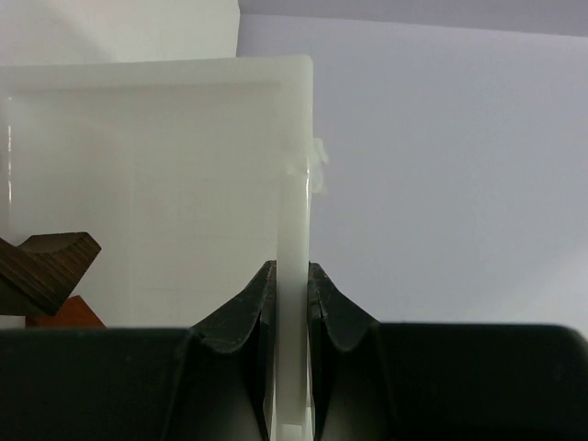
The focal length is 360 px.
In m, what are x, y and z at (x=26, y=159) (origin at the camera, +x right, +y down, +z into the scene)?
(-0.108, -0.024, 0.146)

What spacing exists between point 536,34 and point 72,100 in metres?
0.754

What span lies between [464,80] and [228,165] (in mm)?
609

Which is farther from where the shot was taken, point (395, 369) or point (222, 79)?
point (222, 79)

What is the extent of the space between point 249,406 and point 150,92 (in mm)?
112

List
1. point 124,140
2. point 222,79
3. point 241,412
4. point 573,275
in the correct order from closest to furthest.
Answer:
point 241,412 → point 222,79 → point 124,140 → point 573,275

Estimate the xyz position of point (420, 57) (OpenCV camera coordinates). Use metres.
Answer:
(0.228, -0.284, 0.632)

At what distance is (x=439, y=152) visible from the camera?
618 millimetres

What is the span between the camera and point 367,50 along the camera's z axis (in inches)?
24.97

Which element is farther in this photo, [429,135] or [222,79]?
[429,135]

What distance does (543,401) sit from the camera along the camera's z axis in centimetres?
2.9

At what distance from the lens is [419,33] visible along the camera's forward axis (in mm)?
635

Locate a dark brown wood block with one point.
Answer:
[50,265]

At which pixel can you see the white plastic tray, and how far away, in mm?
(156, 165), 164 mm

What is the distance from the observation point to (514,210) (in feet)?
1.993

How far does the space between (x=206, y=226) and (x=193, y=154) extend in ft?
0.110

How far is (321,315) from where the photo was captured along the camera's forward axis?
3.45 inches

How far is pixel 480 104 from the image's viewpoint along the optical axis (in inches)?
24.53

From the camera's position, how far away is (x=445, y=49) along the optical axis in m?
0.632
